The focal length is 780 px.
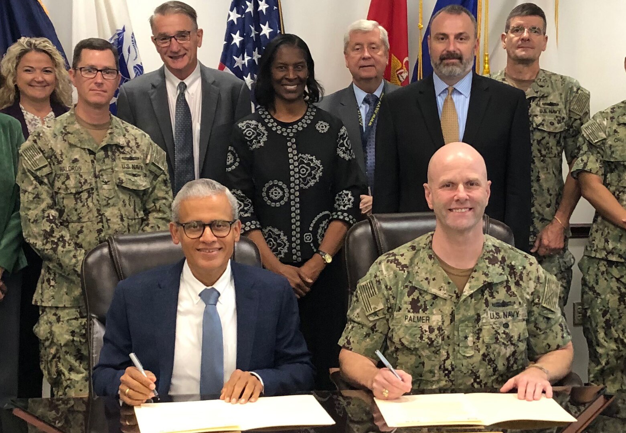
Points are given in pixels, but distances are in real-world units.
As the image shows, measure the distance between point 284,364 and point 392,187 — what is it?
125 cm

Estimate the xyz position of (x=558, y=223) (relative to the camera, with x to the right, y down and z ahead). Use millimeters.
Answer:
(1183, 36, 3777)

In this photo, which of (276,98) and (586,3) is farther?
(586,3)

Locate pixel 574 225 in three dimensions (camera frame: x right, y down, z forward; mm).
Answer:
(1540, 53, 4625)

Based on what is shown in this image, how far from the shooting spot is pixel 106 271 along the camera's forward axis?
8.04ft

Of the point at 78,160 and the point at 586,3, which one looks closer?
the point at 78,160

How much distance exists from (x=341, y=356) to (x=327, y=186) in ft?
4.10

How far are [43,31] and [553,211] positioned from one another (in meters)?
2.86

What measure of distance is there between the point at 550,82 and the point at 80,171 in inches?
88.6

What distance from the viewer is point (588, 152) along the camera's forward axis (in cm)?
359

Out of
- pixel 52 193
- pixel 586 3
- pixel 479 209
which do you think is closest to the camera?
pixel 479 209

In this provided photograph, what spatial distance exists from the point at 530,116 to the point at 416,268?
1.74 meters

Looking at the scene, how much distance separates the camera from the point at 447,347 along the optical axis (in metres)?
2.26

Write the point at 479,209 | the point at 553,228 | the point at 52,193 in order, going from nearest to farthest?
the point at 479,209 < the point at 52,193 < the point at 553,228

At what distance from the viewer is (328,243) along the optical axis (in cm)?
336

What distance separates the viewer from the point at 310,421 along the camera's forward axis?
180 cm

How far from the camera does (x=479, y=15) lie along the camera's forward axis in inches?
182

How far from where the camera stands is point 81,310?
325cm

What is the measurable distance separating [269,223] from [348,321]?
110cm

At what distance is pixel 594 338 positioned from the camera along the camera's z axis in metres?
3.65

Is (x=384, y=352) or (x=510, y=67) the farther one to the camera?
(x=510, y=67)

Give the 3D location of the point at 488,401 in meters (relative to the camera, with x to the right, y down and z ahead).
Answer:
(0.43, 0.46, 1.93)

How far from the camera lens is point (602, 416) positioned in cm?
184
